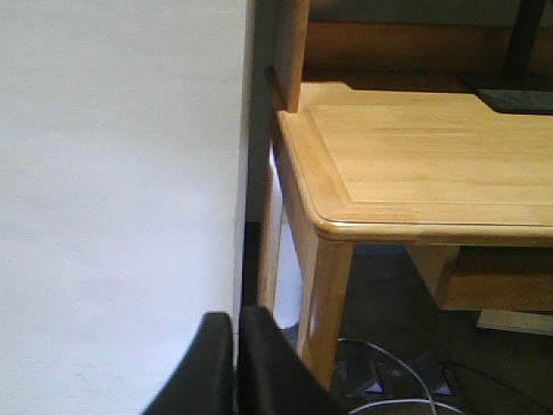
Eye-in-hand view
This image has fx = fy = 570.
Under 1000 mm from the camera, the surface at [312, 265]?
Yep
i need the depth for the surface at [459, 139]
755 mm
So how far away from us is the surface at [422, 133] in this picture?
768 mm
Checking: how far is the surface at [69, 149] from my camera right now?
787 mm
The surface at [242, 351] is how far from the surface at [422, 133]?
705 mm
